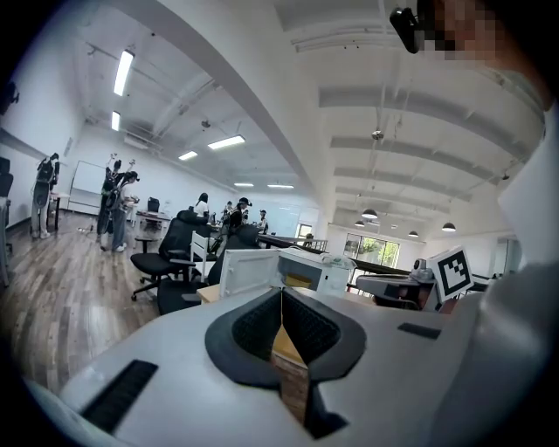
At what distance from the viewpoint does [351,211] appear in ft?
17.918

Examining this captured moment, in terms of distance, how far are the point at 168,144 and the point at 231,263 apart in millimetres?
5924

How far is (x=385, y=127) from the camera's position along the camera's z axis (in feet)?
6.682

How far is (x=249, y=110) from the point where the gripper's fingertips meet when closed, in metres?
1.449

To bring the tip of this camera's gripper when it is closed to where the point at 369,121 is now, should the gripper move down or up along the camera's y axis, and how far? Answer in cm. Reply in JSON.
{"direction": "up", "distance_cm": 222.5}

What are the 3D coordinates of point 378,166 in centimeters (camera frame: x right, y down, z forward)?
(307.1, -177.4, 339.9)

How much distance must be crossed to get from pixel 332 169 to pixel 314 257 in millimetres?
4397

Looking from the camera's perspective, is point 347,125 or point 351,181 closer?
point 347,125

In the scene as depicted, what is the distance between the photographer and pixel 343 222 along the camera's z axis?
5.497 m

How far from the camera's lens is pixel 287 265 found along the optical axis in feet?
3.059

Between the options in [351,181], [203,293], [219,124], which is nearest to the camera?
[203,293]

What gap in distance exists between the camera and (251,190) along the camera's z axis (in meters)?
5.960

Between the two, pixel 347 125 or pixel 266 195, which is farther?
pixel 266 195

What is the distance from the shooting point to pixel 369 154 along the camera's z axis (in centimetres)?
309.0

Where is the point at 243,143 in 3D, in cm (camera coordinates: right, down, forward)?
(-122.7, -261.6, 389.2)

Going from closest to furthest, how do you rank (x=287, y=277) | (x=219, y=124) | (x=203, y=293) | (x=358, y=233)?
(x=203, y=293), (x=287, y=277), (x=219, y=124), (x=358, y=233)

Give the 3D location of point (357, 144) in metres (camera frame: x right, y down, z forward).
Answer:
(1.987, -2.024, 2.832)

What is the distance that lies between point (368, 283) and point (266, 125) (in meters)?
1.527

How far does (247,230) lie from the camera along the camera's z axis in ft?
3.877

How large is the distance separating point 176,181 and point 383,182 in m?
7.973

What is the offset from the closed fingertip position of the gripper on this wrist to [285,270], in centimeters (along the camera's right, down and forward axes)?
(2.6, 29.1, 81.5)

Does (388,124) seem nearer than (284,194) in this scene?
Yes

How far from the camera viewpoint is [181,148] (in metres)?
4.126

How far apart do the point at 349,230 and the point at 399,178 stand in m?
2.832

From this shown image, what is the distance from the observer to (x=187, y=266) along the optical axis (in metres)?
1.032

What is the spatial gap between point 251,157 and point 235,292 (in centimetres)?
514.0

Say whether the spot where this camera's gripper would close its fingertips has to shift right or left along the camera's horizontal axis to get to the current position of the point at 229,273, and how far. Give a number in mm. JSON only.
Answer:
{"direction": "left", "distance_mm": 225}
